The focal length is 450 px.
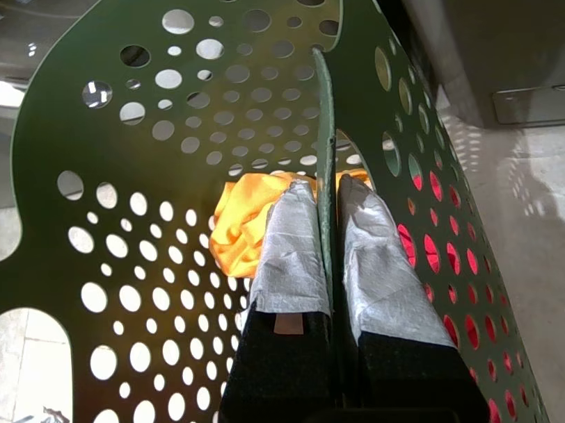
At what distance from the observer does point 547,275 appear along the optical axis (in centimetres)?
61.0

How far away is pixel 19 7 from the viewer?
15.30 inches

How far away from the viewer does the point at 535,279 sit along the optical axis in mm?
615

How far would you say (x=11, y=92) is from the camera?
0.54 m

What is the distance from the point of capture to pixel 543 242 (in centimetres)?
62.2

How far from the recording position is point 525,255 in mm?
629
